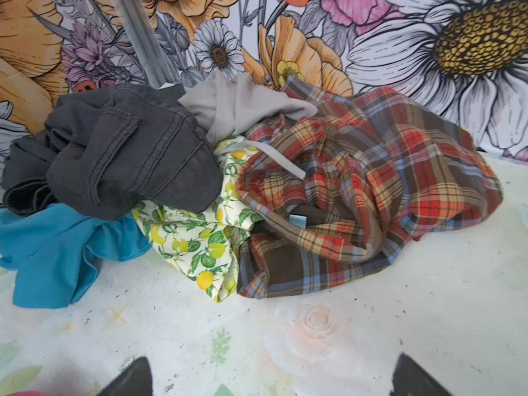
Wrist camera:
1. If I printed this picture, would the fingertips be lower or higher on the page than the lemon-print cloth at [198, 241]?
Lower.
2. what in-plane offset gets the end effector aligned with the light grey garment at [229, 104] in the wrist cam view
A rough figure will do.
Left 6 cm, up 6 cm.
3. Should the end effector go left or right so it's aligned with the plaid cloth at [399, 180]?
Right.
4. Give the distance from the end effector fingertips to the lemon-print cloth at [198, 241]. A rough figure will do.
Around 28 cm.
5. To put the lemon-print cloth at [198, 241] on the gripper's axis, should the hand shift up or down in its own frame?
Down.
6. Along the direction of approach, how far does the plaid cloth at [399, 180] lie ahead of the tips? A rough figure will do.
Around 25 cm.
